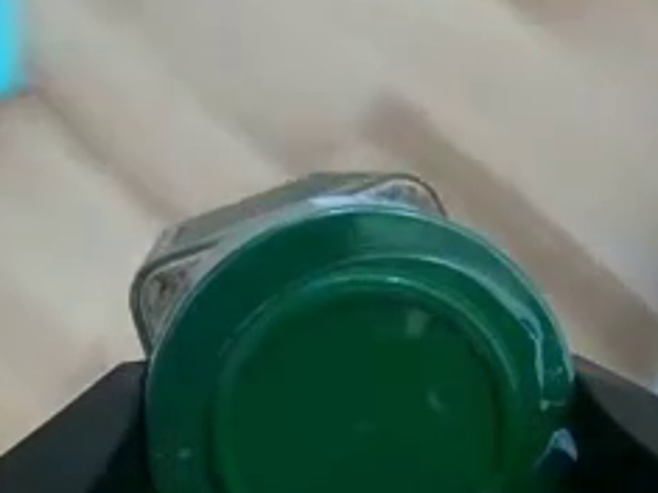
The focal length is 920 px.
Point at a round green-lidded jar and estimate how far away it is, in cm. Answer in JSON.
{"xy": [351, 334], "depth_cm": 9.0}
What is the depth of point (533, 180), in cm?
29.9
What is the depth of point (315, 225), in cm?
9.0
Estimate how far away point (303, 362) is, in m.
0.090
